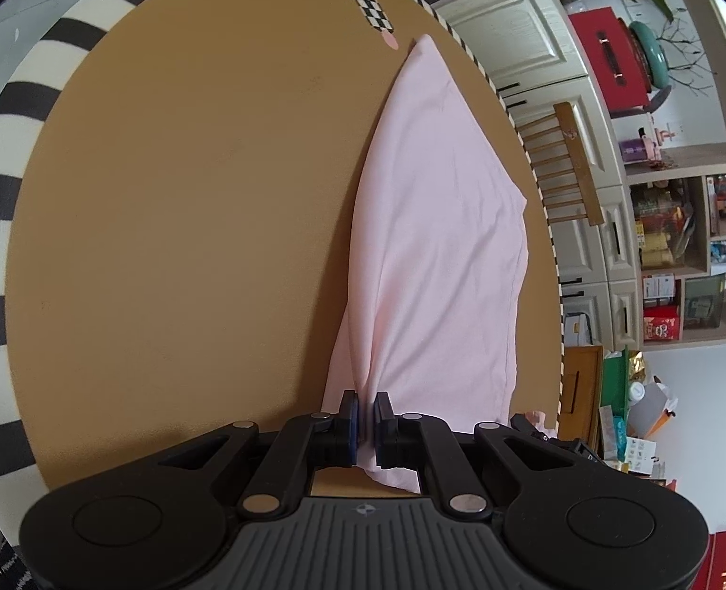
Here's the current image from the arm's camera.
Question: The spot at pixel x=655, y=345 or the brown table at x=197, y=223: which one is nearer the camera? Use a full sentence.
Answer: The nearer to the camera, of the spot at pixel x=655, y=345 and the brown table at x=197, y=223, is the brown table at x=197, y=223.

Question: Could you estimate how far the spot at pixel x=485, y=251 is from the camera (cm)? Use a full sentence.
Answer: From the look of it, the spot at pixel x=485, y=251 is 30.2 cm from the camera.

